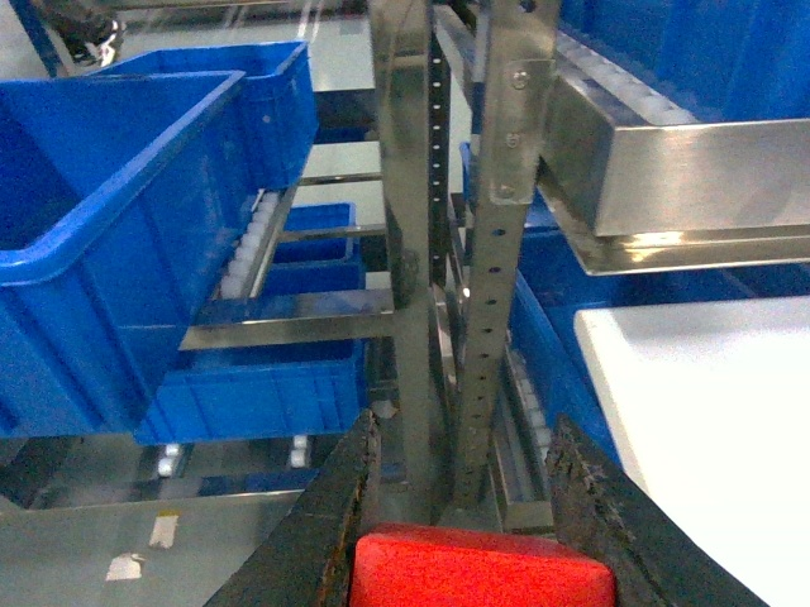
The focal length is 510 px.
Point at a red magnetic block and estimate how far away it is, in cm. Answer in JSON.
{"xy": [411, 565], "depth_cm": 6.9}
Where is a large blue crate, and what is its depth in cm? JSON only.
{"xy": [124, 209], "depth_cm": 37.2}
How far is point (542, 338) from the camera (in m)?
0.73
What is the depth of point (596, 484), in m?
0.08
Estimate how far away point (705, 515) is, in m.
0.32
